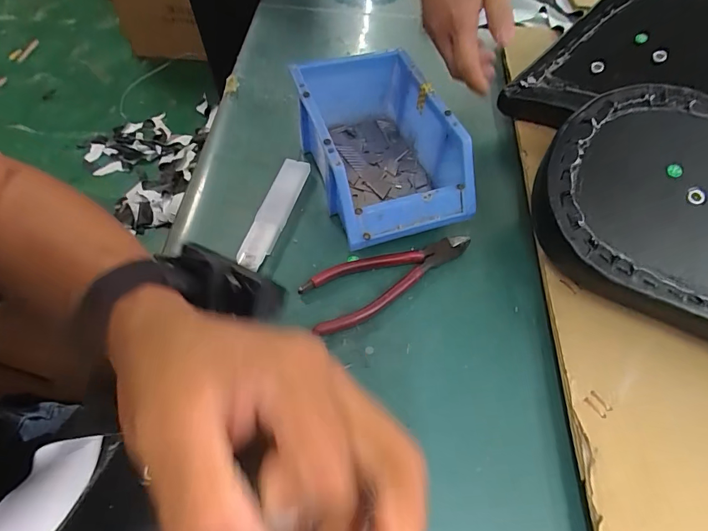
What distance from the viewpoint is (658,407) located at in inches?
11.00

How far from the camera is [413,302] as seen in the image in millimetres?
333

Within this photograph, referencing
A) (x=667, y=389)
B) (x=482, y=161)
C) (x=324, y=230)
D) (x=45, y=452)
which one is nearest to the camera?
(x=45, y=452)

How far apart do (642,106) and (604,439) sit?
25.1 centimetres

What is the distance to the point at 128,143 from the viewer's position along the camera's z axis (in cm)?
136.5

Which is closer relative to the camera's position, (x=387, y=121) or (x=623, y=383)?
(x=623, y=383)

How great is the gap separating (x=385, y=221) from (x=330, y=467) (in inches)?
9.56

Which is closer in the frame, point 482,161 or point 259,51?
point 482,161

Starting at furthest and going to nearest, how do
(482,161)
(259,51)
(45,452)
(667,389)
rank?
(259,51) > (482,161) > (667,389) > (45,452)

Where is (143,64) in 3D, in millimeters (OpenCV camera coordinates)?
(-839, -803, 1610)

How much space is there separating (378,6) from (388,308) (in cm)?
50.2

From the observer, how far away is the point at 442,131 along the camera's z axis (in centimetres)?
35.7

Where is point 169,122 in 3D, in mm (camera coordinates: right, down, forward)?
(-679, -526, 1484)

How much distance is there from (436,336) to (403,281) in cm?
5.1

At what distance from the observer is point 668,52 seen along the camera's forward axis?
38.0 centimetres

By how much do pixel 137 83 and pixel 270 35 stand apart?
4.367ft

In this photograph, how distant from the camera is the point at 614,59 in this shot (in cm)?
40.0

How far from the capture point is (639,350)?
30.4 centimetres

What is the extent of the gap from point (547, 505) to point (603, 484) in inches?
1.44

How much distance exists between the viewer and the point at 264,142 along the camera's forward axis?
0.425 m

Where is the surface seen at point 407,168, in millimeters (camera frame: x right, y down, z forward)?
(54, -98, 407)

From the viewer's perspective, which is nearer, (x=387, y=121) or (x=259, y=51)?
(x=387, y=121)

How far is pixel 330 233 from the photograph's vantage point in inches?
14.69
